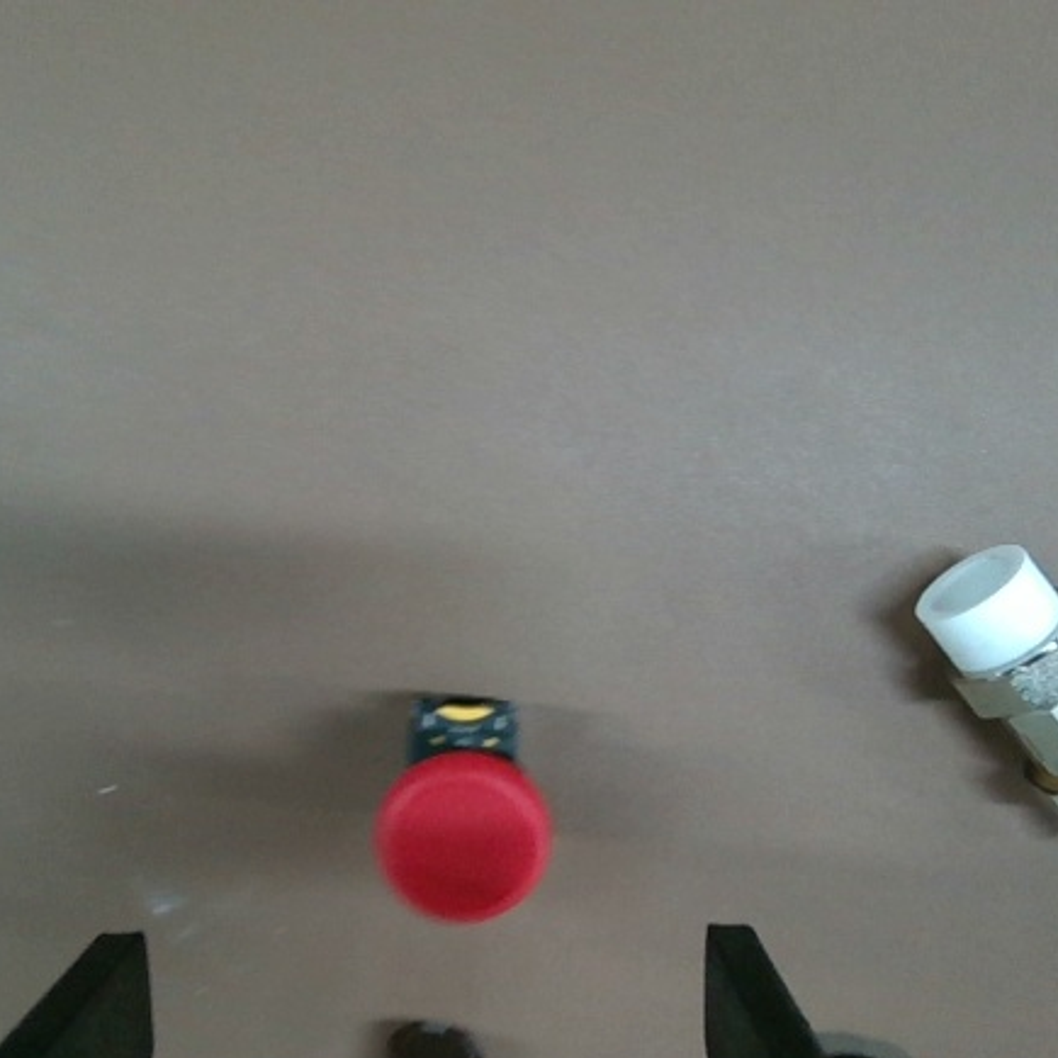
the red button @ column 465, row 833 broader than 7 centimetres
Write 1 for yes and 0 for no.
0
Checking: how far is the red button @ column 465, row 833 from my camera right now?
20.5 centimetres.
